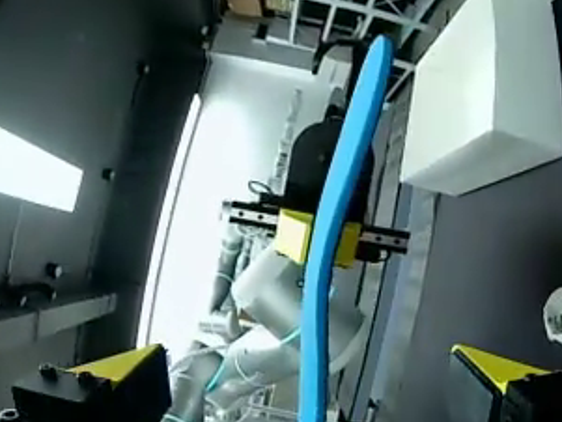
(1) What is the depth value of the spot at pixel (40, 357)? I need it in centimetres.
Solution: 362.2 centimetres
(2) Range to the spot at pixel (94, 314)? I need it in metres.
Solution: 4.142 metres
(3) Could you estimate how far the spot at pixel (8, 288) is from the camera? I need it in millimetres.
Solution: 2882 millimetres
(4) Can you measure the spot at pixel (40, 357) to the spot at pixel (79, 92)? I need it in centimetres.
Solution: 292.7 centimetres
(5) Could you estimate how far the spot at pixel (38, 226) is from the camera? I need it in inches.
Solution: 131.2 inches
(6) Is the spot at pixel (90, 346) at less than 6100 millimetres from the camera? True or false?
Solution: true
